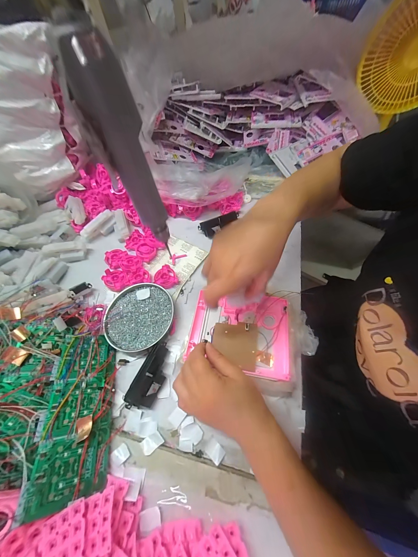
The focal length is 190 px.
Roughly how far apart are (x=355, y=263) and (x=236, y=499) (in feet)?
3.277

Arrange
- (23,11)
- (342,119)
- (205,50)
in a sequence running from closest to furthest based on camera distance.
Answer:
1. (23,11)
2. (342,119)
3. (205,50)

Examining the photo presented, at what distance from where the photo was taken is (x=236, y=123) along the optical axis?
0.612 m

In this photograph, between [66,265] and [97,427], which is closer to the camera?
[97,427]

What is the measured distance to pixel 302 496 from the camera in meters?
0.192

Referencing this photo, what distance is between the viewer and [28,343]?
0.313 metres

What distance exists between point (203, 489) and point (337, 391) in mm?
257

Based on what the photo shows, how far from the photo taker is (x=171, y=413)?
0.316 m

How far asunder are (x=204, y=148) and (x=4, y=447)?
0.776 meters

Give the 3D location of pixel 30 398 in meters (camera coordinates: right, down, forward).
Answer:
(-0.259, 0.174, 0.285)

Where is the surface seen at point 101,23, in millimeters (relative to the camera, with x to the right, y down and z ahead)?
(-217, -513, 389)

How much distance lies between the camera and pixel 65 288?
45.9 centimetres

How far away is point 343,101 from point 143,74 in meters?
0.545

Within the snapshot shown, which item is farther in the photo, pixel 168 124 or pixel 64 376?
pixel 168 124

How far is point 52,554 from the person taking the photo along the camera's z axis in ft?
0.700

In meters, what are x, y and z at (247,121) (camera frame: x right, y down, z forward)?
(0.121, -0.497, 0.608)

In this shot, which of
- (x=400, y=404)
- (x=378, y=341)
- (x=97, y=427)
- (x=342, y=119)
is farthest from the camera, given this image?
(x=342, y=119)

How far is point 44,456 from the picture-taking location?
250 millimetres

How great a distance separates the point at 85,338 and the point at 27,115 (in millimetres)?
541

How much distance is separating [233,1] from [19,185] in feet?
5.180

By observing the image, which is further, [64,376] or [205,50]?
[205,50]

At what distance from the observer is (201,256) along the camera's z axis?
1.497 ft

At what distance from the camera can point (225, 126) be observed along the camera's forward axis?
2.000ft
